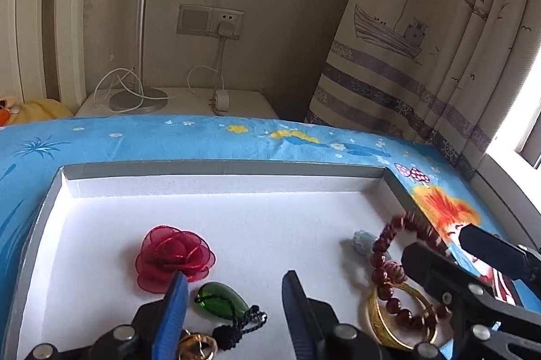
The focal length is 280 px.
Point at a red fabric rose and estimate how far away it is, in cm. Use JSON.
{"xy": [173, 258], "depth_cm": 15.3}
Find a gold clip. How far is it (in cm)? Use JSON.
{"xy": [194, 354], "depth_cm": 11.8}
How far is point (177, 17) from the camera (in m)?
0.620
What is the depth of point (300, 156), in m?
0.292
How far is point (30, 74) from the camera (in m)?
0.579
